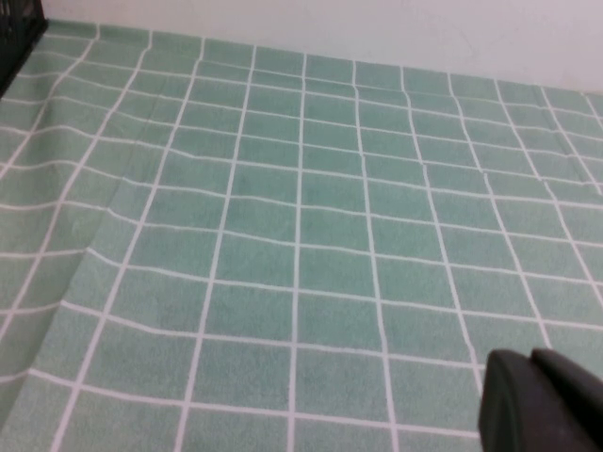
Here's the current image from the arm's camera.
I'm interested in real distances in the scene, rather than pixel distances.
The distance separating point (133, 49) and point (246, 179) is roughly 190 millimeters.
The distance between the lens and point (337, 258) is 345 millimeters.
Point (246, 179) has a depth from the camera of 392 millimeters.
The distance from the camera to point (407, 161) is 432 millimeters.
